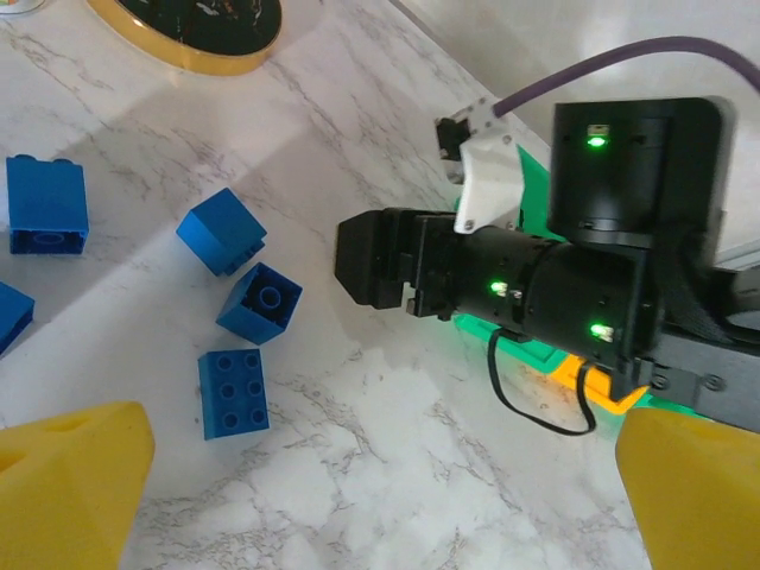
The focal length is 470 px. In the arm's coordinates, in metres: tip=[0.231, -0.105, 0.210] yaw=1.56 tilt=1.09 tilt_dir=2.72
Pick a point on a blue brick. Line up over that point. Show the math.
Blue brick: at (220, 230)
Where the gripper would land: (144, 464)
Error right in the image ≈ 0.008 m
Error up in the image ≈ 0.130 m
Image right, in the arm's axes = (cos(yaw), sin(yaw)) = (cos(1.56), sin(1.56)) = (0.011, 1.000)
Image up, in the arm's axes = (-sin(yaw), cos(yaw)) = (-1.000, 0.011)
Move = error right × image right + error up × image up = 0.008 × (0.011, 1.000) + 0.130 × (-1.000, 0.011) = (-0.130, 0.009) m
New position = tip + move = (0.231, -0.105) + (-0.130, 0.009) = (0.101, -0.096) m
Distance to move = √((-0.130)² + 0.009²) = 0.130 m
Already lined up (within 0.02 m)? 0.130 ≥ 0.02, so no
